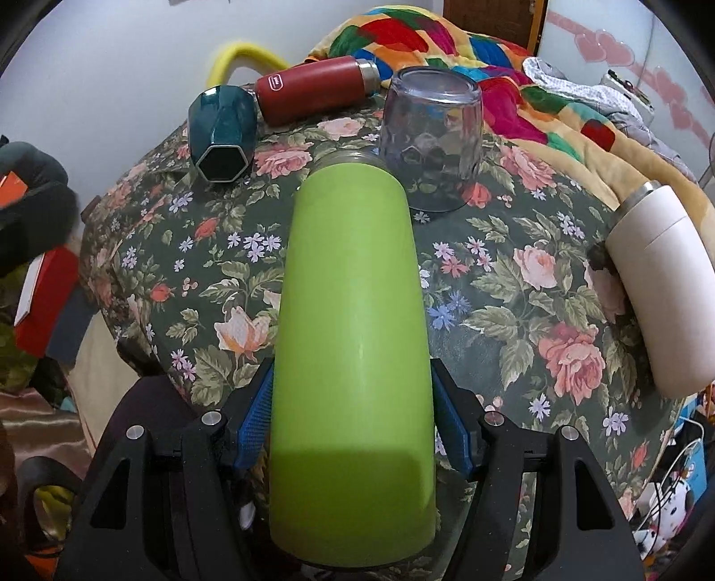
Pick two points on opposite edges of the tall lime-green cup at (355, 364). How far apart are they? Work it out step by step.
Physical size ≈ 5.3 cm
Opposite edges: (275, 364), (429, 364)
Size in the image = 429 - 275 = 154 px
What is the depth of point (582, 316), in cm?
13.5
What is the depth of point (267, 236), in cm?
18.5
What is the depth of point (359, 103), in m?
0.254
